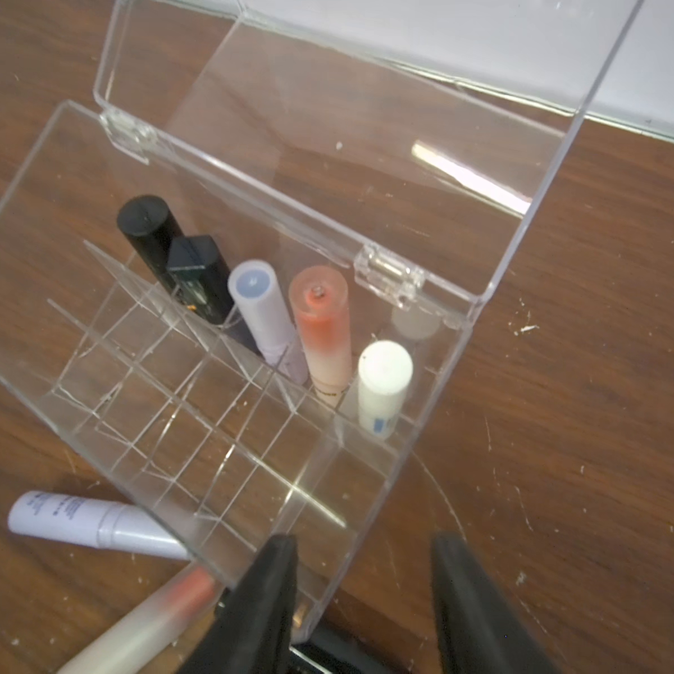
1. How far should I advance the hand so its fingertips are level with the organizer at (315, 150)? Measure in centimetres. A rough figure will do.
27 centimetres
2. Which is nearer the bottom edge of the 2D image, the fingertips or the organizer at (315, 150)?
The fingertips
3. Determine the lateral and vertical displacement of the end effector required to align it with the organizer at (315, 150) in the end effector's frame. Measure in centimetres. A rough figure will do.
Left by 3 centimetres and up by 8 centimetres
